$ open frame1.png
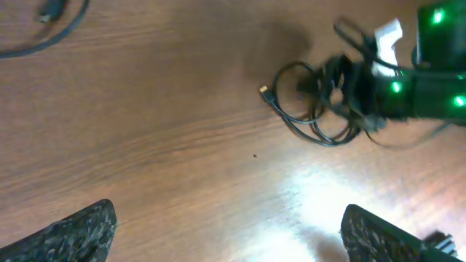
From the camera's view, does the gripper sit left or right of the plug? right
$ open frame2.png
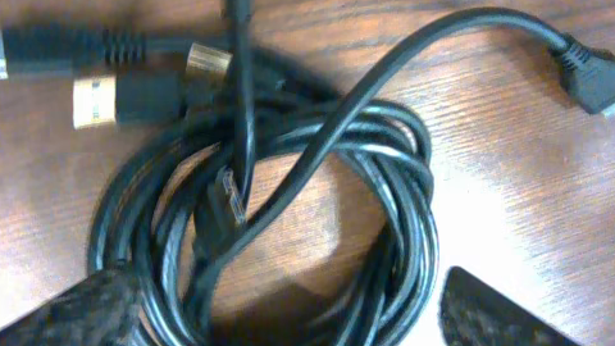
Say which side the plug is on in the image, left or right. right
